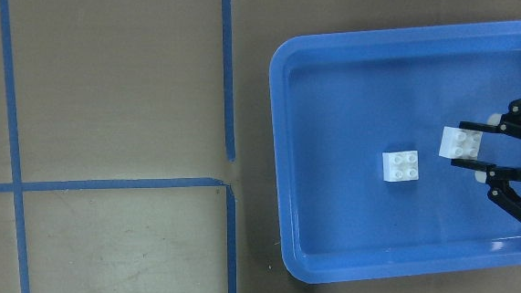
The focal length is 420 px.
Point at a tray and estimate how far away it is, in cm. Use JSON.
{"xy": [348, 104], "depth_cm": 47.8}
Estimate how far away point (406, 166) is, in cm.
46.7
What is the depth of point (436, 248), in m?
0.495
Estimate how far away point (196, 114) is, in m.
0.476
